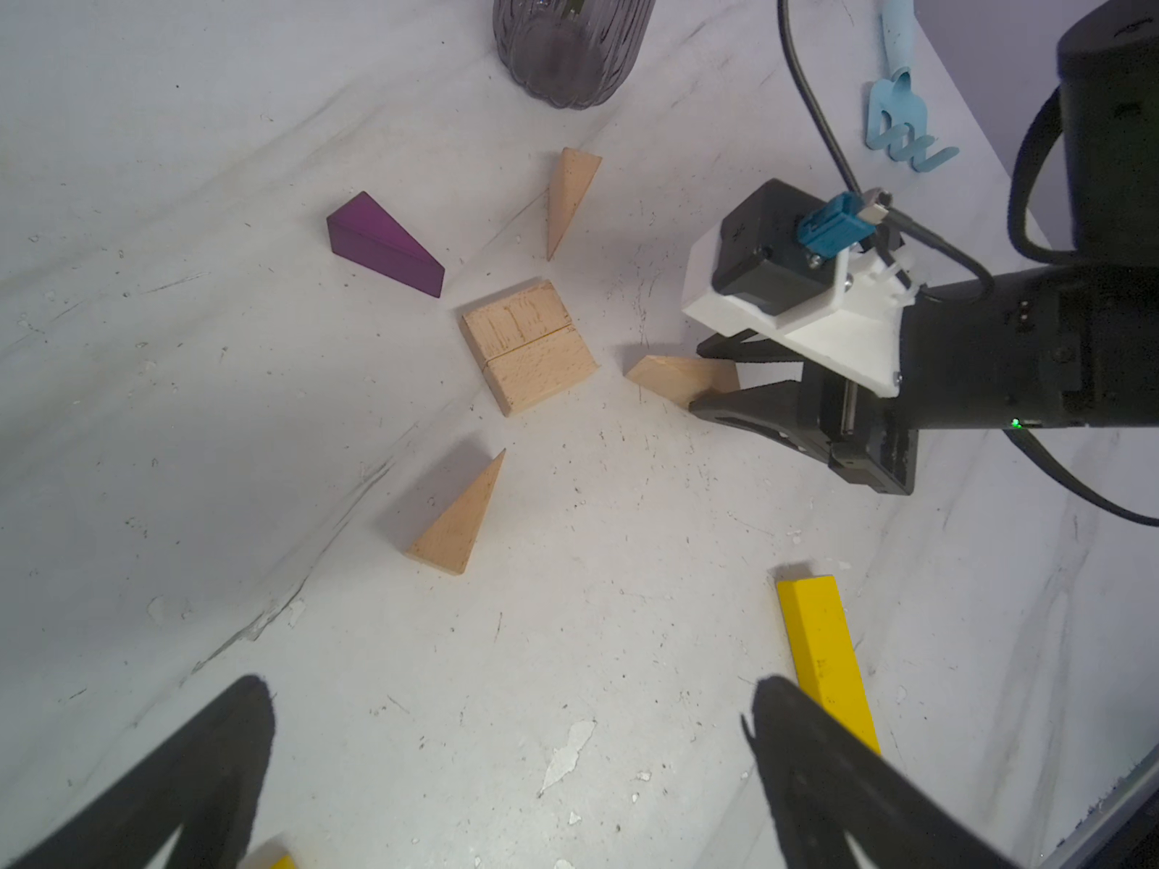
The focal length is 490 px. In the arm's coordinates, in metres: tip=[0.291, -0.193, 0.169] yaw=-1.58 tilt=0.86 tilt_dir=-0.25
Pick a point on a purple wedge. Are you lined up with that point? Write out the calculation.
Purple wedge: at (382, 244)
Where the gripper would land if lowered straight down: (437, 658)
Offset right in the image ≈ -0.042 m
Offset up in the image ≈ 0.185 m
Image right, in the arm's axes = (cos(yaw), sin(yaw)) = (cos(-1.58), sin(-1.58)) = (-0.009, -1.000)
Image up, in the arm's axes = (-sin(yaw), cos(yaw)) = (1.000, -0.009)
Move = offset right · image right + offset up · image up = -0.042 · (-0.009, -1.000) + 0.185 · (1.000, -0.009) = (0.185, 0.040) m
Goal = tip + move = (0.291, -0.193) + (0.185, 0.040) = (0.476, -0.153) m
Length of the move = √(0.185² + 0.040²) = 0.189 m
Lined up (within 0.02 m)? 0.189 ≥ 0.02, so no
